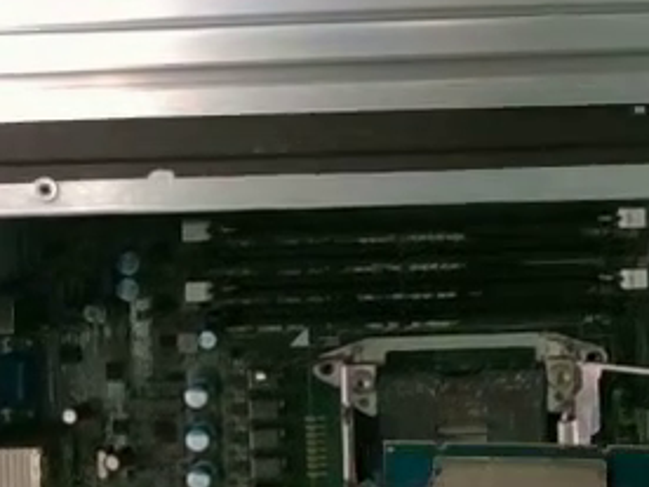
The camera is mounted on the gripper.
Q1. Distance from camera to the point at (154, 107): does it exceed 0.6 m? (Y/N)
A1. N

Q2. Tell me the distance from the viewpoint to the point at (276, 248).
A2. The point at (276, 248) sits about 0.333 m away.

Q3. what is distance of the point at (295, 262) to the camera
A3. About 0.333 m from the camera.

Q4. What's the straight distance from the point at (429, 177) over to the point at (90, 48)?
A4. Roughly 0.225 m in a straight line.

